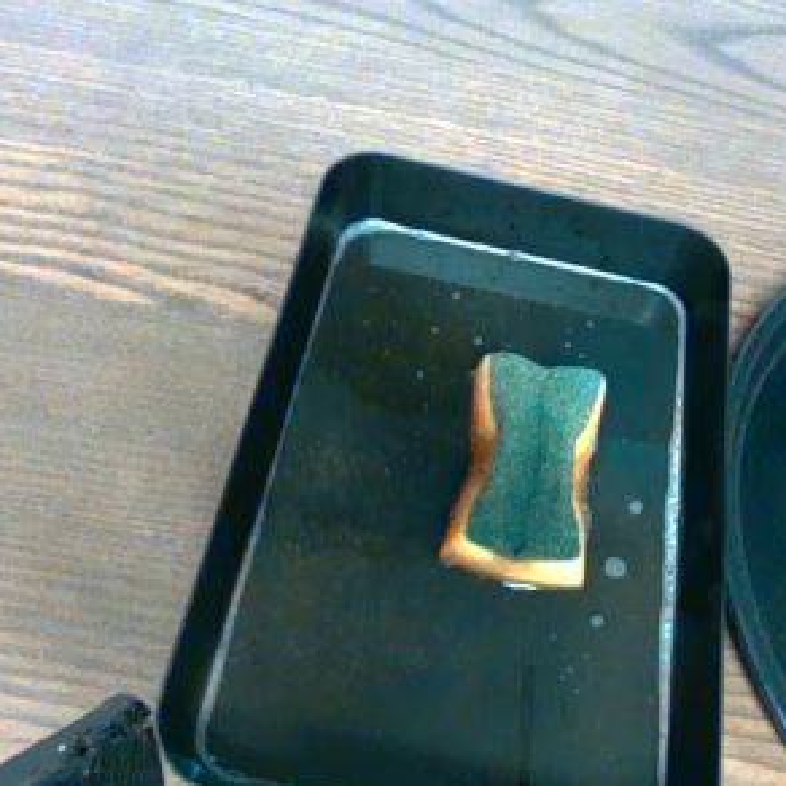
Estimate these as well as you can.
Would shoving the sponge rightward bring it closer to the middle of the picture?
No
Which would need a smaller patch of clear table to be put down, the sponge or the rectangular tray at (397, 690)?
The sponge
